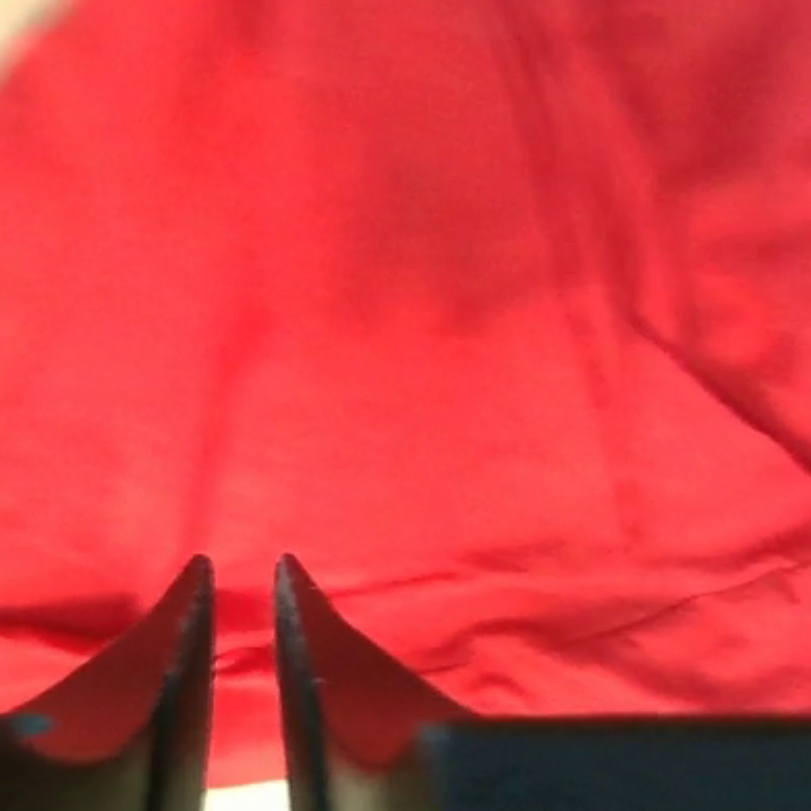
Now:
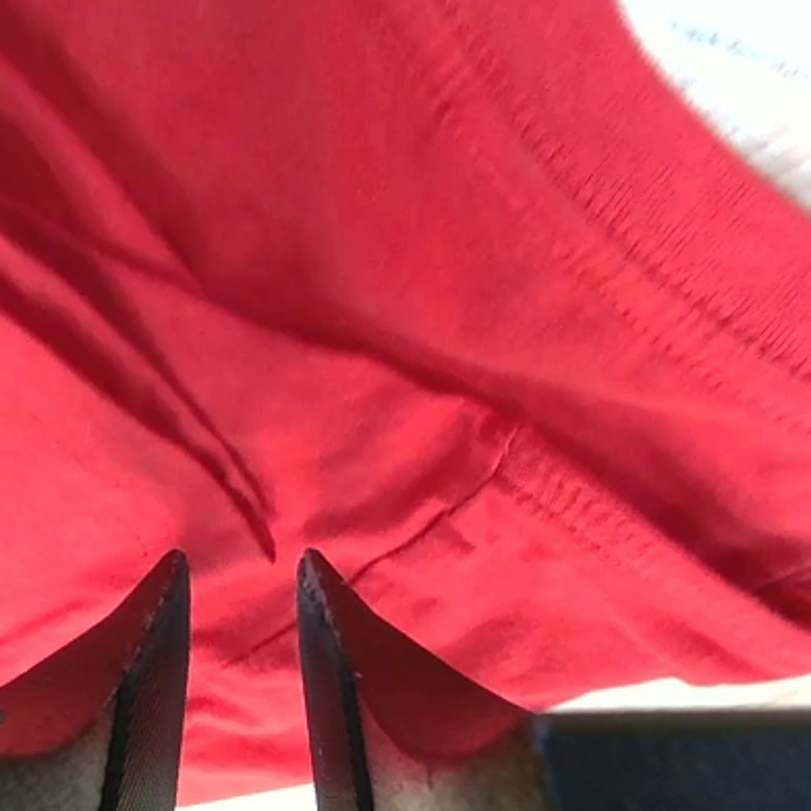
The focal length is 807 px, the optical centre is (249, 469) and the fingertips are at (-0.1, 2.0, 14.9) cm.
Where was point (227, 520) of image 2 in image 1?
[605, 537]
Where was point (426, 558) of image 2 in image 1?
[751, 602]
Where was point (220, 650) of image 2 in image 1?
[541, 639]
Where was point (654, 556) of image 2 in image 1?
out of view
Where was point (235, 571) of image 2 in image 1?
[592, 578]
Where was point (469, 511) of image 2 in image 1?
[806, 572]
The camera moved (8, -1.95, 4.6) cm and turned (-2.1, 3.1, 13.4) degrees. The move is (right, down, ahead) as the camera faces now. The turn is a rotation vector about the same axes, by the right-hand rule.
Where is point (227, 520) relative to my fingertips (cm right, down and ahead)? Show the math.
Same point in image 1: (605, 537)
Lens distortion: small
Without the rotation = (605, 537) rotated by (2.1, -3.1, -13.4) degrees = (557, 429)
Disparity in x = 557 - 227 = 330 px
Pixels from centre = 557 - 249 = 308 px
Depth = (focal length * move right - pixels from centre * move ahead) / disparity = (807 * 8 - 308 * 4.6) / 330 = (6456 - 1416.8) / 330 = 5039.2 / 330 = 15.3 cm
Right of the camera = (x - centre x) * depth / focal length = (227 - 249) * 15.3 / 807 = -0.4 cm
Down from the camera = (y - centre y) * depth / focal length = (520 - 469) * 15.3 / 807 = 1.0 cm
Offset = (right, down, depth) - fingertips = (-0.4, 1.0, 15.3) - (-0.1, 2.0, 14.9) = (-0.3, -1.0, 0.4) cm
Between the fingers? maybe
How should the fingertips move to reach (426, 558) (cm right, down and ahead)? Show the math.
Same point in image 1: (751, 602)
Lens distortion: small
Without the rotation = (751, 602) rotated by (2.1, -3.1, -13.4) degrees = (704, 458)
Disparity in x = 704 - 426 = 278 px
Pixels from centre = 704 - 249 = 455 px
Depth = (focal length * move right - pixels from centre * move ahead) / disparity = (807 * 8 - 455 * 4.6) / 278 = (6456 - 2093) / 278 = 4363 / 278 = 15.7 cm
Right of the camera = (x - centre x) * depth / focal length = (426 - 249) * 15.7 / 807 = 3.4 cm
Down from the camera = (y - centre y) * depth / focal length = (558 - 469) * 15.7 / 807 = 1.7 cm
Offset = (right, down, depth) - fingertips = (3.4, 1.7, 15.7) - (-0.1, 2.0, 14.9) = (3.5, -0.3, 0.8) cm
Between the fingers? maybe
